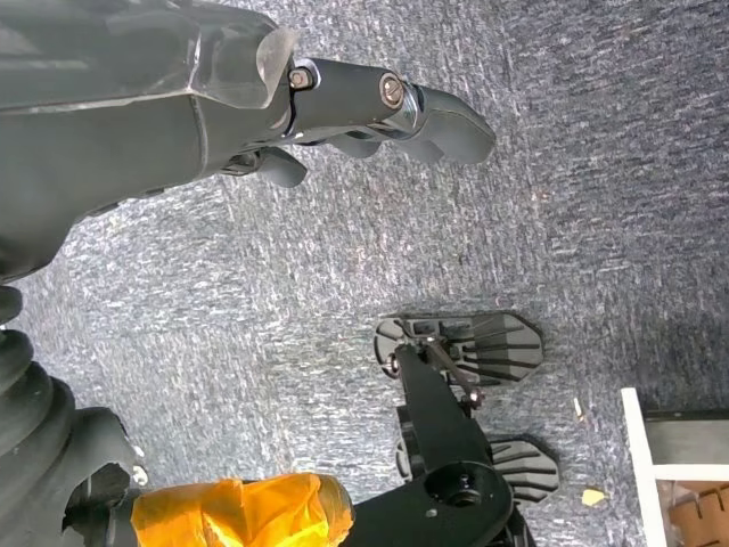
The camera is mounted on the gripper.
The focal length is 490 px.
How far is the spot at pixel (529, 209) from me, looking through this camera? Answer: 630 mm
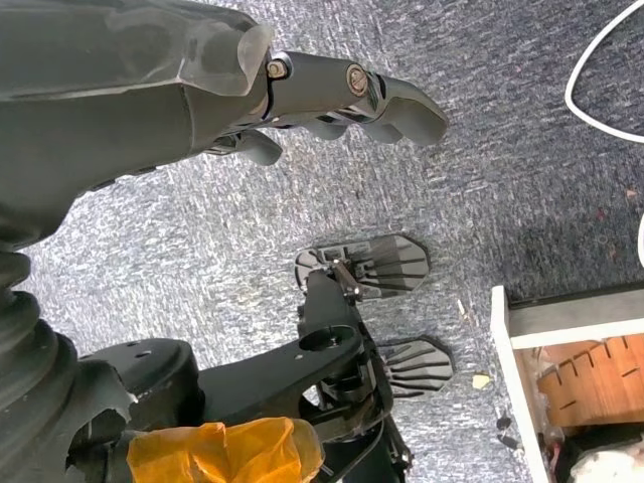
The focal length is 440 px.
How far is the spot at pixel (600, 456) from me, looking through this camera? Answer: 575 mm
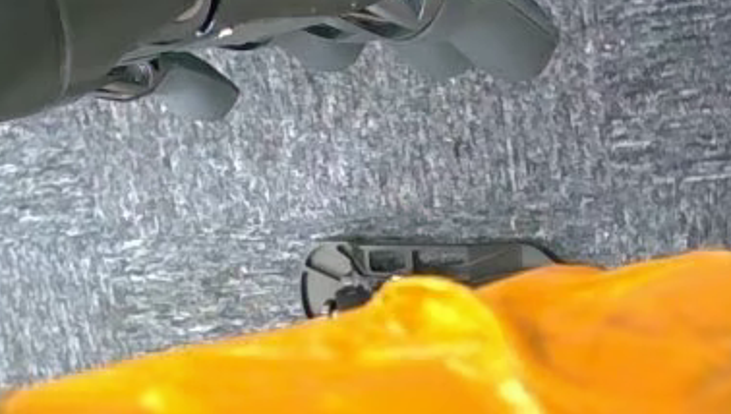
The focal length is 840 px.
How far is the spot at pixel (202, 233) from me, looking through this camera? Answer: 804 mm
